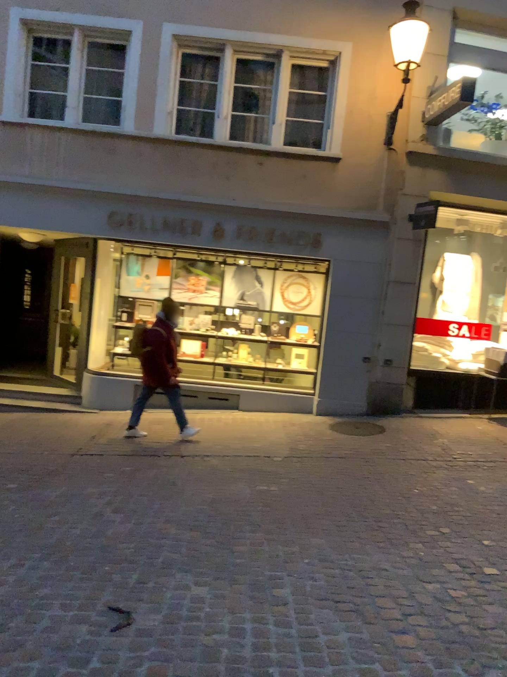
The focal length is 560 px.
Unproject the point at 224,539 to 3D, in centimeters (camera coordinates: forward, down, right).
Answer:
(363, 134, -18)

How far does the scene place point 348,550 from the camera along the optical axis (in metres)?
3.50

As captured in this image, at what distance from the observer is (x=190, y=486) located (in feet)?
15.7

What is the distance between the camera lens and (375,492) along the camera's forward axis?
15.5 ft

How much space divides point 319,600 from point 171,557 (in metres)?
0.94

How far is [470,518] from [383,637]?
74.6 inches

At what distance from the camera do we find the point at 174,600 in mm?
2791

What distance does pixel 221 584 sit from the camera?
2975 mm

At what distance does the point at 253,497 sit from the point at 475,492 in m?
1.90

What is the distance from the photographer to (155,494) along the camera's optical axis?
4.52 meters

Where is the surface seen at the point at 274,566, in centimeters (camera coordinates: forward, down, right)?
(323, 135, 13)

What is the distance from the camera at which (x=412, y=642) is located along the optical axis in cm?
248

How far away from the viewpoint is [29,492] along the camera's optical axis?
4.53 meters

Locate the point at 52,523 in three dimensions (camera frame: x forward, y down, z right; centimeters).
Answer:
(381, 130, -135)

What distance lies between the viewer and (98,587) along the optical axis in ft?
9.56
